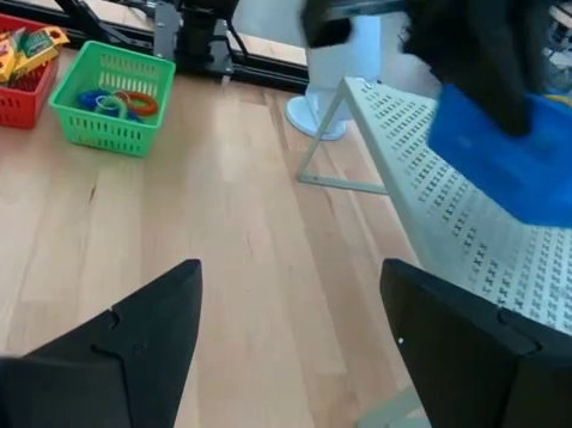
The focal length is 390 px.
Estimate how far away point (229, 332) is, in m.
0.349
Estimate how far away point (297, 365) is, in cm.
34.8
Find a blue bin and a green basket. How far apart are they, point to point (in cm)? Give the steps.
Blue bin: at (561, 175), depth: about 18.4 cm
Green basket: at (109, 68), depth: about 51.1 cm
Offset in the image plane: about 38.4 cm
Depth offset = 51.1 - 18.4 = 32.7 cm
Total distance = sqrt(offset in the image plane^2 + depth offset^2) = sqrt(38.4^2 + 32.7^2) = 50.4 cm
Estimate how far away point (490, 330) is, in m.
0.066
